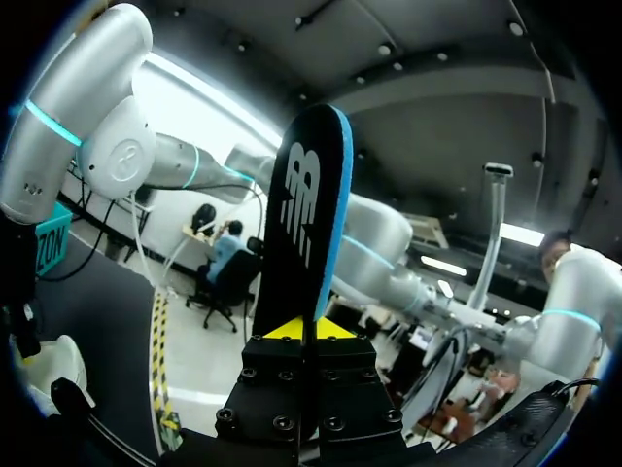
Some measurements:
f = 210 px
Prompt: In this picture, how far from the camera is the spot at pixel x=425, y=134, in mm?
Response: 2234 mm or so.

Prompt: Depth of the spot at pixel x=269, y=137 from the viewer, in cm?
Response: About 284 cm from the camera.

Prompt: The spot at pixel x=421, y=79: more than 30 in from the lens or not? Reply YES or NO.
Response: YES

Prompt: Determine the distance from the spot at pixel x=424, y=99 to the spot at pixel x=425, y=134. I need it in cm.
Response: Somewhere around 59 cm.

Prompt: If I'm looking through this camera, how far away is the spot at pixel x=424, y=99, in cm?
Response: The spot at pixel x=424, y=99 sits about 173 cm away.

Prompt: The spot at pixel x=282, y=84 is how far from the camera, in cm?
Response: 250 cm or so.

